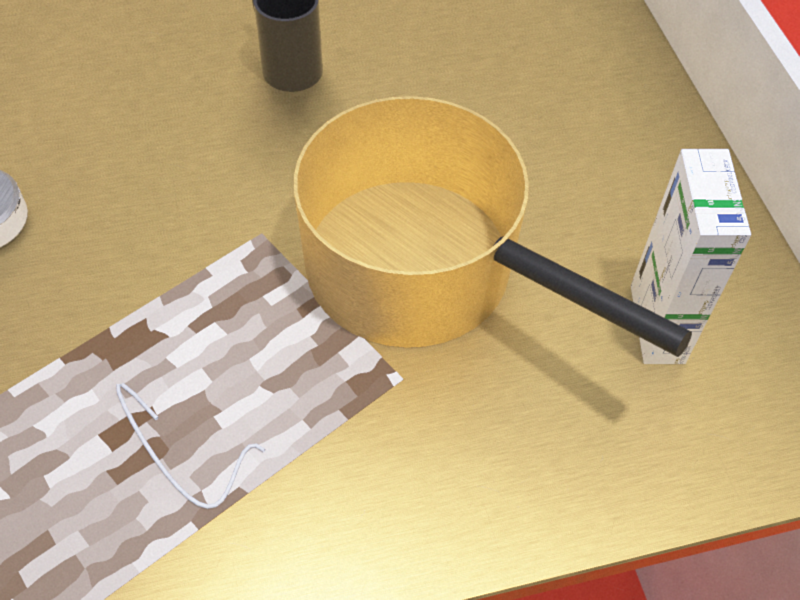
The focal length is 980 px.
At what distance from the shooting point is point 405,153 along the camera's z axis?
94.4 cm

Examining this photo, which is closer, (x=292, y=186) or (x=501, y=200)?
(x=501, y=200)

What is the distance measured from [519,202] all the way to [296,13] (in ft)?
1.179

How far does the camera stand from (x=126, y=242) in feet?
3.066

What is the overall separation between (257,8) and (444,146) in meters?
0.244

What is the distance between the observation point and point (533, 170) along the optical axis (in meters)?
0.996

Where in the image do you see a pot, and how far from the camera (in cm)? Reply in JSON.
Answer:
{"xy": [429, 217], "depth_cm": 95.2}

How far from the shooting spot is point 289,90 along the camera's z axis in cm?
105.2

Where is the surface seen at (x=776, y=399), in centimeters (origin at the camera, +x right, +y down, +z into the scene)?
(32.8, 8.7, 85.2)

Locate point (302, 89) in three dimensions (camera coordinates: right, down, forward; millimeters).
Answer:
(-105, -227, 1054)

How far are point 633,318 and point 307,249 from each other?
0.283m

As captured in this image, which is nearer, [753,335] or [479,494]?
[479,494]

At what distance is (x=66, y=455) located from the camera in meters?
0.808

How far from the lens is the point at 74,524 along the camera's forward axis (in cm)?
77.5

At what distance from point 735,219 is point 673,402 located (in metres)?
0.194

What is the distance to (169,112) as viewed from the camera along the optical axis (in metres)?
1.032

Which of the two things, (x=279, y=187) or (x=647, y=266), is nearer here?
(x=647, y=266)

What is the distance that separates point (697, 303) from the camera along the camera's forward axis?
2.591 feet
